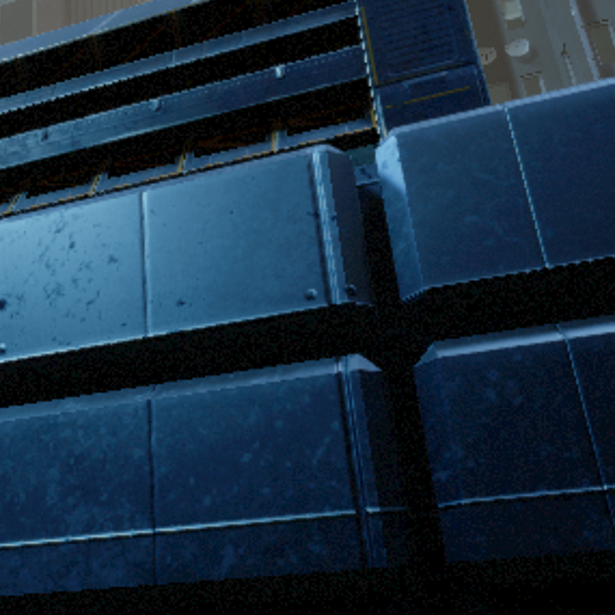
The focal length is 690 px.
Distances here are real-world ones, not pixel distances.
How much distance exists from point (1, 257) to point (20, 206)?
29.5 inches

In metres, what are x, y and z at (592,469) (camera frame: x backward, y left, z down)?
(-2.31, -0.88, 0.52)

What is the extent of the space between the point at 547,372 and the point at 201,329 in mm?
1250

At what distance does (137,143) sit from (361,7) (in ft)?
4.46

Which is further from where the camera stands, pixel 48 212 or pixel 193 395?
pixel 48 212

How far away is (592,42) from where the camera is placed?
19.3 meters

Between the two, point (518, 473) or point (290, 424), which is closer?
point (518, 473)

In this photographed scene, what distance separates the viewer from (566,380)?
7.94 ft

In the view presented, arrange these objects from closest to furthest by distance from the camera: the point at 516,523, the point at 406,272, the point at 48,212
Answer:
the point at 516,523, the point at 406,272, the point at 48,212

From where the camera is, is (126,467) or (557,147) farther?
(557,147)

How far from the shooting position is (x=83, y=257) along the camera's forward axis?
292cm

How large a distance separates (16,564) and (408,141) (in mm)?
2251

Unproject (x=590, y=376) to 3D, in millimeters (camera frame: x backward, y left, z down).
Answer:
(-2413, -905, 231)

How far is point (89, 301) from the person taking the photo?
284 centimetres

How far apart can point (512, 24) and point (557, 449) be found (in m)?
22.0

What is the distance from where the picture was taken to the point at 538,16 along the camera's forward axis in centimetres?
2161

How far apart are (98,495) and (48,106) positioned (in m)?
2.45

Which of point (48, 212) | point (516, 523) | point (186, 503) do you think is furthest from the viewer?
point (48, 212)

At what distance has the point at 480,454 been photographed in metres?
2.38

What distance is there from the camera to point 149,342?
2.74 meters

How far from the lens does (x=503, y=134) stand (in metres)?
2.78

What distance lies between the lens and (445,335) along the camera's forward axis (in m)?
2.76

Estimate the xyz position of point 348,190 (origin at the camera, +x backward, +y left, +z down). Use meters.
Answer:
(-2.88, -0.15, -0.47)
